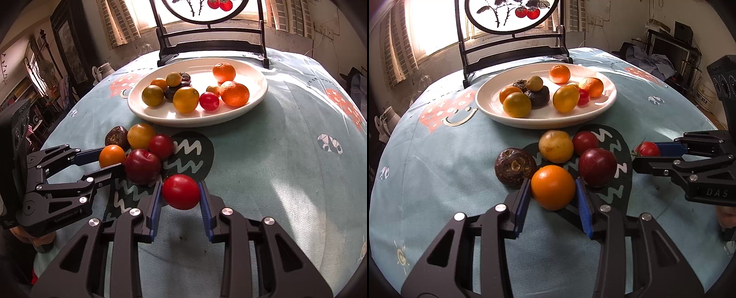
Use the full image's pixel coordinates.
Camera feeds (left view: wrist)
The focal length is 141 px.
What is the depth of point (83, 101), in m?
0.368
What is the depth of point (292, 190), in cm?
10.6
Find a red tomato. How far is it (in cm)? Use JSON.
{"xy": [181, 191], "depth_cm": 10.2}
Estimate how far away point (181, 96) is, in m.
0.181
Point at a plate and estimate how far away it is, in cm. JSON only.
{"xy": [257, 75], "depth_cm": 21.1}
